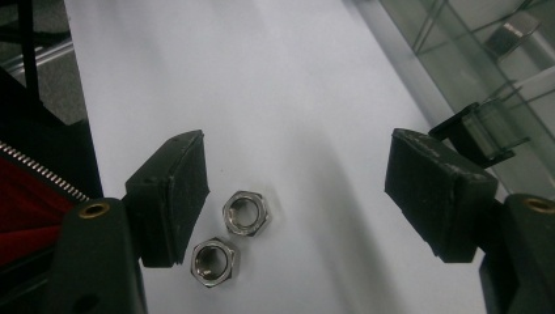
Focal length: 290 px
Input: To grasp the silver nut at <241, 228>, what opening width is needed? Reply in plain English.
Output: The width of the silver nut at <241, 228> is 2.2 cm.
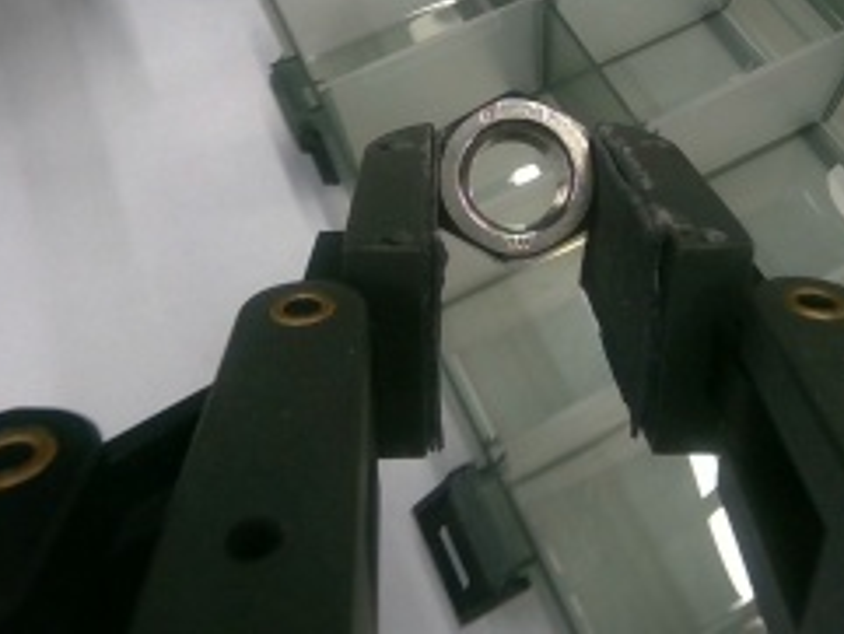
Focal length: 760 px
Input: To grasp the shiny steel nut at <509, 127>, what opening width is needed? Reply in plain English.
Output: The width of the shiny steel nut at <509, 127> is 1.8 cm.
